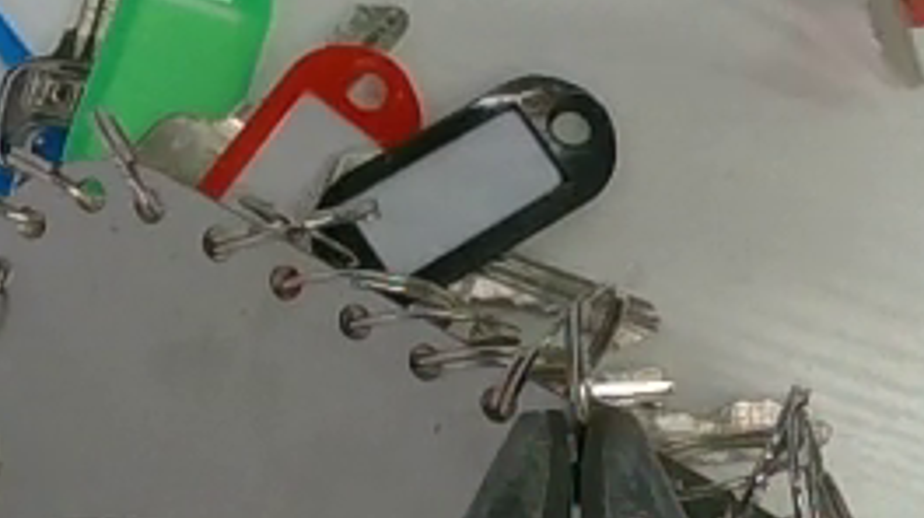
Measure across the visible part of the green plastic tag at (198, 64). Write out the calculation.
Real size: about 2.3 cm
Opposite edges: (108, 33), (250, 83)
Size in pixels = sqrt((250 - 108)^2 + (83 - 33)^2) = 151 px
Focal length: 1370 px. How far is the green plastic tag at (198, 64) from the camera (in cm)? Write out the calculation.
Distance from the camera = focal length * real size / size in pixels = 1370 * 2.3 / 151 = 20.9 cm
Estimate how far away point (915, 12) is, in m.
0.197
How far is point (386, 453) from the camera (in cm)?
16.8
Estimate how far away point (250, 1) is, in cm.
21.1
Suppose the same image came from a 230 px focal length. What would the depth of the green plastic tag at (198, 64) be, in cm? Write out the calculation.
Distance from the camera = focal length * real size / size in pixels = 230 * 2.3 / 151 = 3.5 cm
